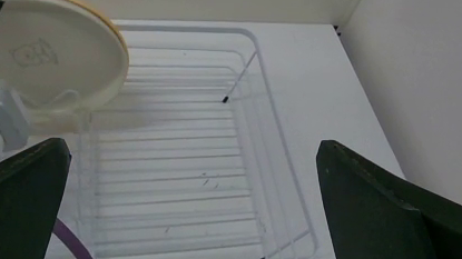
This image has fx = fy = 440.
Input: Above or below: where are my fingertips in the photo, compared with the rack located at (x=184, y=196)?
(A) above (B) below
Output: A
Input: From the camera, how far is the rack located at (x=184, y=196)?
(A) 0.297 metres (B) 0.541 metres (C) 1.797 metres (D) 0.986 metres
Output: B
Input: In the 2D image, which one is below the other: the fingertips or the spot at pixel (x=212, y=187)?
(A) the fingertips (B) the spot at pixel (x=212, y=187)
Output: B
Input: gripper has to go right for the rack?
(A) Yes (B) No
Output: B
